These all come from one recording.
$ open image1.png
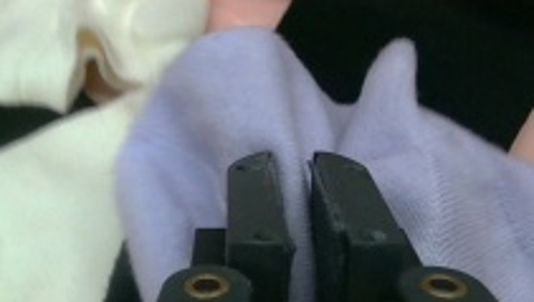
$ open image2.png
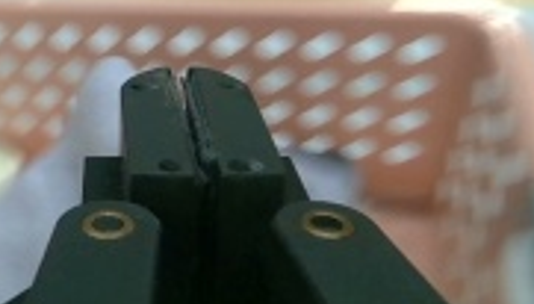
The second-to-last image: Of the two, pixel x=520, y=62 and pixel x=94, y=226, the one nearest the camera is pixel x=94, y=226.
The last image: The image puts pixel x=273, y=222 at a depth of seventy-eight millimetres.
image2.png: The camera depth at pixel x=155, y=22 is two hundred eleven millimetres.
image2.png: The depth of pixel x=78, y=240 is sixty-eight millimetres.
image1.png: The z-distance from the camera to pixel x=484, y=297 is sixty-eight millimetres.
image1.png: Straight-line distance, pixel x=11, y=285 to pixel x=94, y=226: twenty-six millimetres.
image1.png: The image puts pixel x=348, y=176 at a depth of ninety-eight millimetres.
